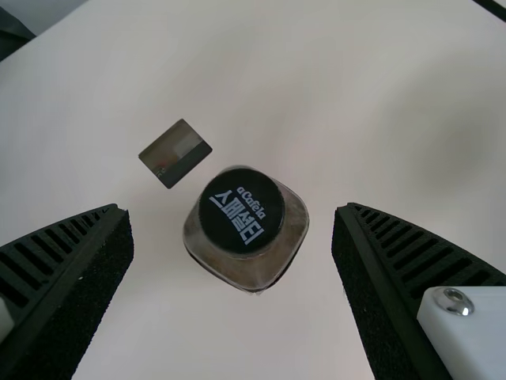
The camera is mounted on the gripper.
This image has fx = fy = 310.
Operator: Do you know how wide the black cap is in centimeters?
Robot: 4 centimeters.
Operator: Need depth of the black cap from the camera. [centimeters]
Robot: 14 centimeters.
